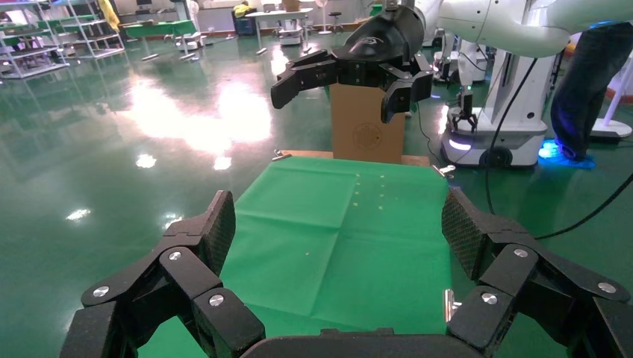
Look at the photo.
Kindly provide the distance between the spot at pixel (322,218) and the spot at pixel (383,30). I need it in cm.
54.7 centimetres.

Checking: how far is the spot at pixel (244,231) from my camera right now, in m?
0.792 metres.

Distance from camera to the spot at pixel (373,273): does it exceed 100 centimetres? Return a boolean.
False

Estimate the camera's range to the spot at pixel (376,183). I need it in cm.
96.2 centimetres.

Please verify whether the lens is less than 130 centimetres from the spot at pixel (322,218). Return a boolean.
True

